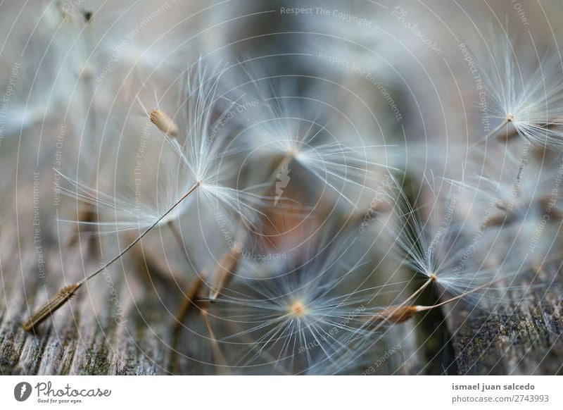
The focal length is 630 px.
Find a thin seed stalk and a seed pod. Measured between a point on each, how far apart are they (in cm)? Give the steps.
Thin seed stalk: pixel (74, 287), depth: about 3.3 cm
Seed pod: pixel (51, 306), depth: about 3.3 cm
Difference across the image: about 0.1 cm
Depth difference = 3.3 - 3.3 = 0.0 cm
Straight-line distance = sqrt(difference across the image^2 + depth difference^2) = sqrt(0.1^2 + 0.0^2) = 0.1 cm
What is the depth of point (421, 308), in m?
0.033
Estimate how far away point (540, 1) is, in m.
0.034
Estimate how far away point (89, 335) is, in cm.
3.3
